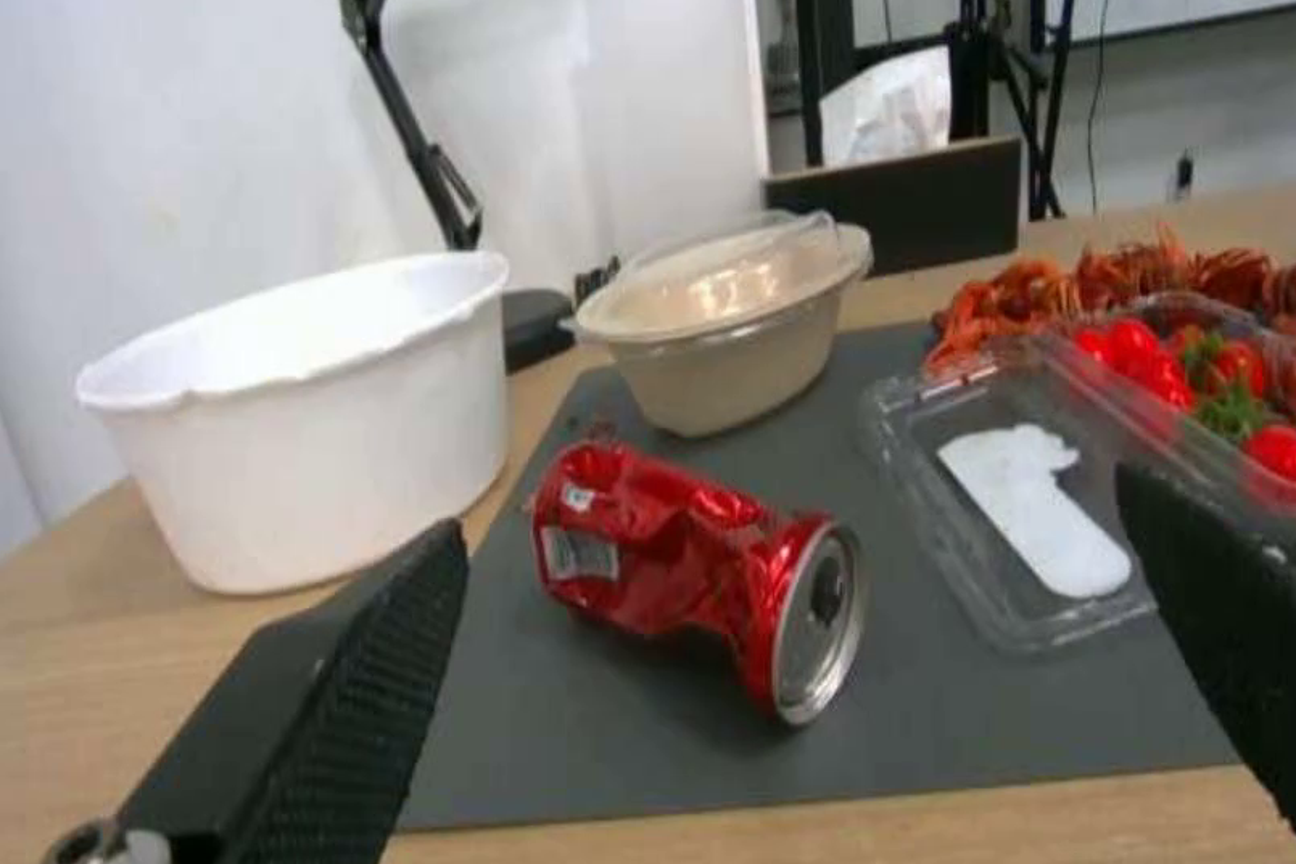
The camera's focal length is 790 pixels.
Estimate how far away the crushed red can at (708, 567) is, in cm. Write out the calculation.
Real span ≈ 13.4 cm
Opposite edges: (541, 476), (859, 650)
Span in pixels = √((859 - 541)² + (650 - 476)²) = 362 px
Depth = focal length · real span / span in pixels = 790 · 13.4 / 362 = 29.2 cm
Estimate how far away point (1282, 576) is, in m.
0.08
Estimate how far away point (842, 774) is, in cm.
23.7
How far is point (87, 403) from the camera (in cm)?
36.2
